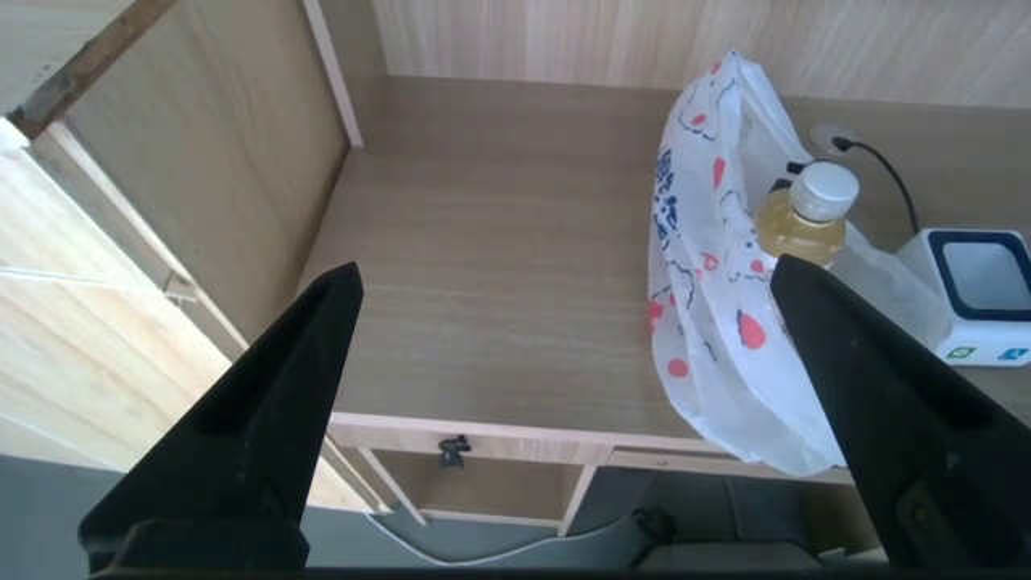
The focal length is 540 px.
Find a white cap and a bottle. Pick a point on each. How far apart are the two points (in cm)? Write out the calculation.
White cap: at (825, 187), depth ≈ 34.1 cm
Bottle: at (799, 223), depth ≈ 35.9 cm
Gap in the image plane ≈ 2.1 cm
Depth gap = 35.9 − 34.1 = 1.8 cm
Straight-line distance = √(gap in the image plane² + depth gap²) = √(2.1² + 1.8²) = 2.8 cm
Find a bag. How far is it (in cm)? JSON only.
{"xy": [728, 363], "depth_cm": 39.8}
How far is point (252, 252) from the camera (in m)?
0.45
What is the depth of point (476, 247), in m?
0.52
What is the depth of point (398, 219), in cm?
54.3
